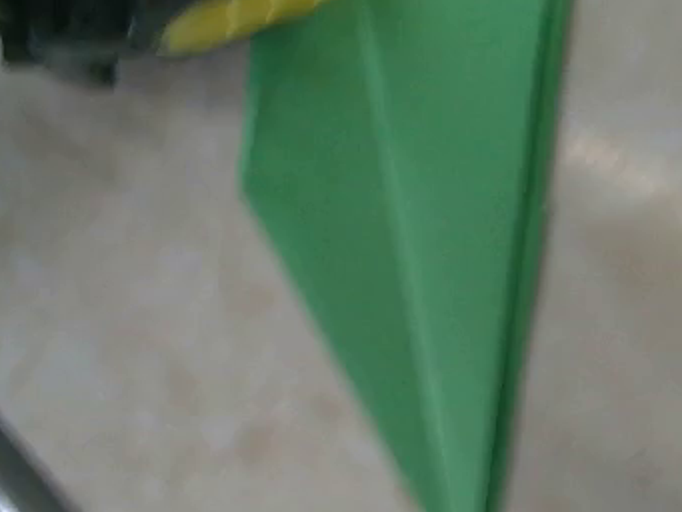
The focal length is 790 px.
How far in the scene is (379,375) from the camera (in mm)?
198

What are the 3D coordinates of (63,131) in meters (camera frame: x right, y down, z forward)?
(-0.096, -0.043, 0.283)

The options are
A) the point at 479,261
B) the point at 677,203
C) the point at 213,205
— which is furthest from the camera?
the point at 213,205

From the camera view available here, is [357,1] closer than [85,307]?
Yes

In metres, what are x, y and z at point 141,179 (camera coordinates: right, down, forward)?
(-0.063, -0.024, 0.257)

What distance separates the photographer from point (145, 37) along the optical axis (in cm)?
17.5

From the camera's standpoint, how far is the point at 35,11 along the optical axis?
17.1cm

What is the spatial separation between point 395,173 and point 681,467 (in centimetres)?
9.5

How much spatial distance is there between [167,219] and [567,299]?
13.2 cm

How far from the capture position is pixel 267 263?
8.77 inches

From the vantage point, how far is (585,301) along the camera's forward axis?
0.167 m

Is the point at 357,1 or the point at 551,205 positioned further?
the point at 357,1

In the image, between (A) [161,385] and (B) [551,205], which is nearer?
(B) [551,205]

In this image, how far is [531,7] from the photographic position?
6.87 inches

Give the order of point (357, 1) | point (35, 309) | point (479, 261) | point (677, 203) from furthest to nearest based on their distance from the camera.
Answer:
point (35, 309), point (357, 1), point (479, 261), point (677, 203)

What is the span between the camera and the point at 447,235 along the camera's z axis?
187 millimetres

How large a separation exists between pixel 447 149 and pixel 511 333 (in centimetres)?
4.6

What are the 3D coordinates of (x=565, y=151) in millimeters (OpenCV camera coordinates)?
(49, -23, 171)

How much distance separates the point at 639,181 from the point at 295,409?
4.27 inches

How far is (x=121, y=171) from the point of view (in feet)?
0.863

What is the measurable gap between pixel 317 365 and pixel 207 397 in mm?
43

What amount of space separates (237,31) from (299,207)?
4.8 cm

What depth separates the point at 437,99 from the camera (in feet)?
0.623
